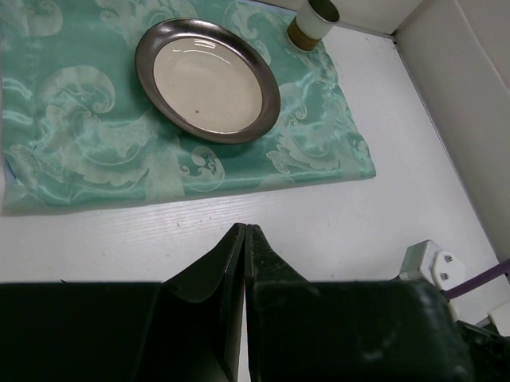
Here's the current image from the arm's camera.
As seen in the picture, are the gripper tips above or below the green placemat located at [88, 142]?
below
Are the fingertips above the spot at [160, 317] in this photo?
yes
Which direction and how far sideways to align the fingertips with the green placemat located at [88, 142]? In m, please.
left by 0.191
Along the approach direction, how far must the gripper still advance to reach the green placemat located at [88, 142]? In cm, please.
19.5
